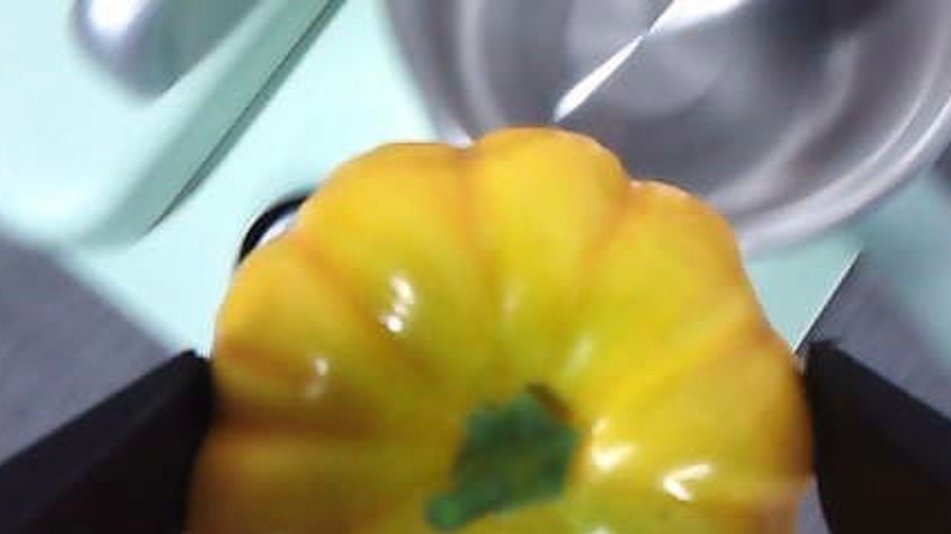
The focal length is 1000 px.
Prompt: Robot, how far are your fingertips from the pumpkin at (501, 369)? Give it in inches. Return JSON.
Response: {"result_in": 0.8}

